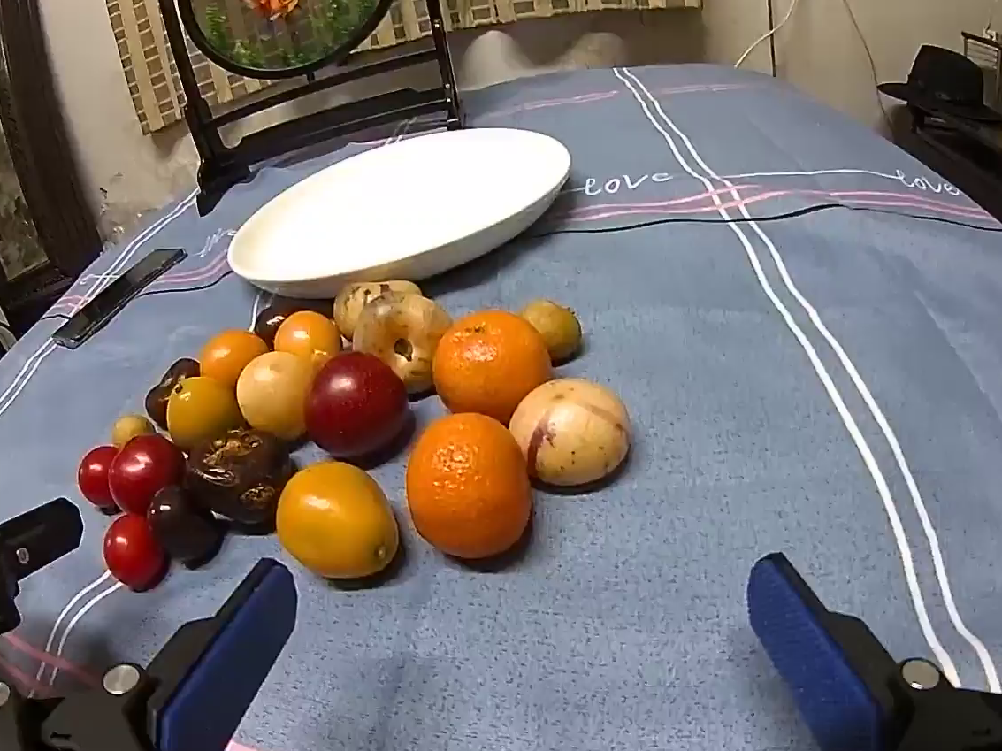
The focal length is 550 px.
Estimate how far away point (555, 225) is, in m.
0.334
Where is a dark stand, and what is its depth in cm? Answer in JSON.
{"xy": [224, 165], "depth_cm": 60.5}
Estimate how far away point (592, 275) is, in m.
0.282
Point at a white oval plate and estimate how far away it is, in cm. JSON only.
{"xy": [410, 210], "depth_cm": 39.2}
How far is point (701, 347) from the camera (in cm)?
22.9
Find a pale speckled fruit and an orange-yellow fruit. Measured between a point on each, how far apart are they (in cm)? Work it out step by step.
Pale speckled fruit: at (568, 425), depth ~ 17.4 cm
Orange-yellow fruit: at (465, 477), depth ~ 15.1 cm
Difference in the image plane ~ 3.3 cm
Depth difference = 17.4 - 15.1 = 2.3 cm
Total distance = sqrt(difference in the image plane**2 + depth difference**2) = sqrt(3.3**2 + 2.3**2) = 4.0 cm
